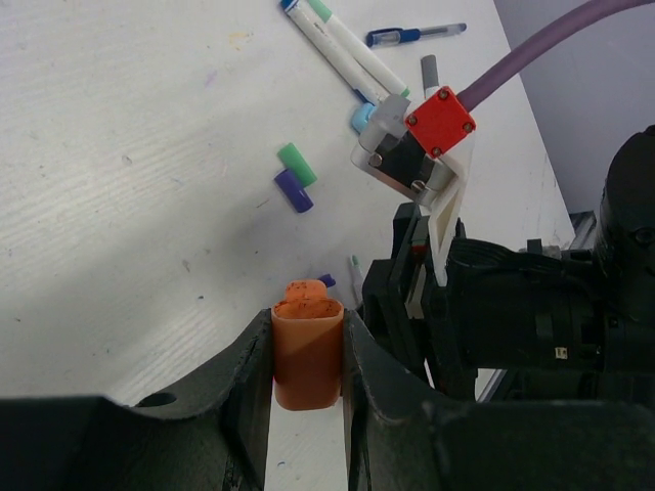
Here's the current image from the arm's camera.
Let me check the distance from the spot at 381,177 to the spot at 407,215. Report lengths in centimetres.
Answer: 5.7 cm
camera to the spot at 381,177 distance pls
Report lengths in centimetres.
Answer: 16.1 cm
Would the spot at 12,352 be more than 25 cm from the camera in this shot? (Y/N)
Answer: N
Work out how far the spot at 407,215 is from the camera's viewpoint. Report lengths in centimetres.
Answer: 21.3 cm
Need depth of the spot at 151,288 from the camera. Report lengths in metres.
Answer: 0.217 m
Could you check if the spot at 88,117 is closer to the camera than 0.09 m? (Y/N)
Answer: N
